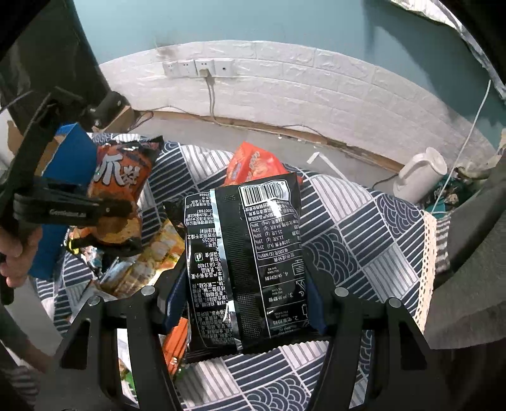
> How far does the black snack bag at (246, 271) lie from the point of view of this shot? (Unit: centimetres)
Estimated at 9.1 cm.
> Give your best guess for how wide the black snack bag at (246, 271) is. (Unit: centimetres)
Just about 5.8 cm.
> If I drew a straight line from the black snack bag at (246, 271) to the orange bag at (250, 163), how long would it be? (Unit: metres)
Straight line: 0.174 m.
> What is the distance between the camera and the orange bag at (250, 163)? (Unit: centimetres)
I'd say 24.3 cm.
